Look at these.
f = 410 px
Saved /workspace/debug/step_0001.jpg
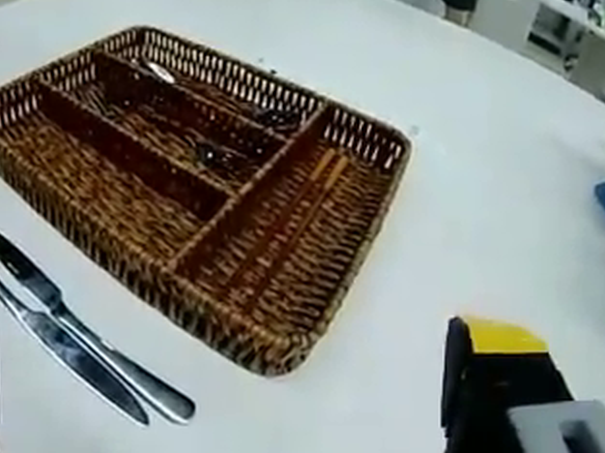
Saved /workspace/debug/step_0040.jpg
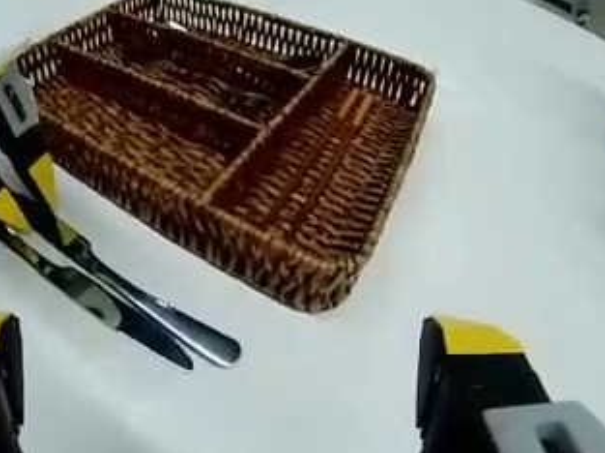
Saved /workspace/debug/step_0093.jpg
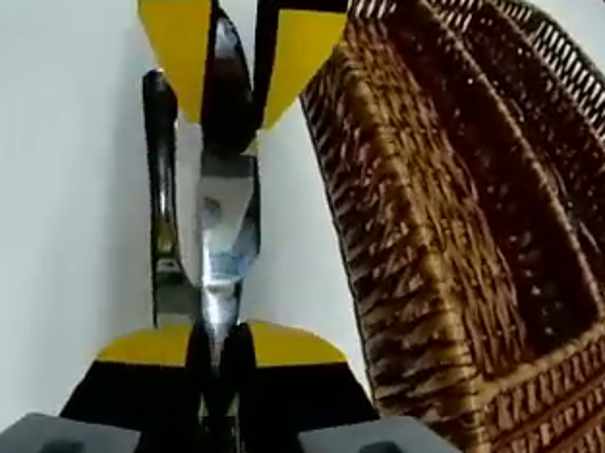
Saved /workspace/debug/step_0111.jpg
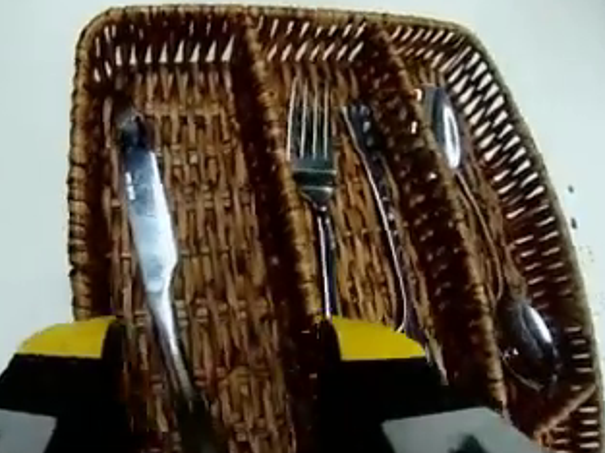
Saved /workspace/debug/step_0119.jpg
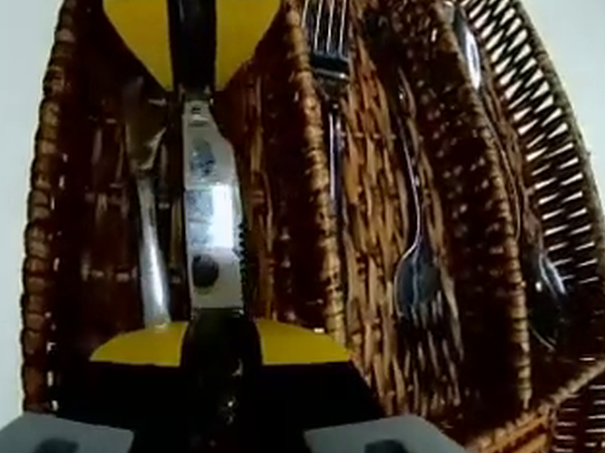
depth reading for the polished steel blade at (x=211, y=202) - 12.9 centimeters
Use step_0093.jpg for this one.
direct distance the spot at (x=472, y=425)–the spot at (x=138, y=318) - 11.9 centimeters
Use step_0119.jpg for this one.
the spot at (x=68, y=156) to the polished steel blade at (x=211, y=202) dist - 4.9 centimeters
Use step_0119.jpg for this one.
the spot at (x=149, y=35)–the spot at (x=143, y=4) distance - 1.2 centimeters
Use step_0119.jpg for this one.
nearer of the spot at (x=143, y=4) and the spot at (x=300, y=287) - the spot at (x=143, y=4)
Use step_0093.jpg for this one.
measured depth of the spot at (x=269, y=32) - 10.6 centimeters
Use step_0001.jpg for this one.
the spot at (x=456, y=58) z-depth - 73.8 centimeters
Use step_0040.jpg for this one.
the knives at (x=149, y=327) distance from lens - 23.2 centimeters
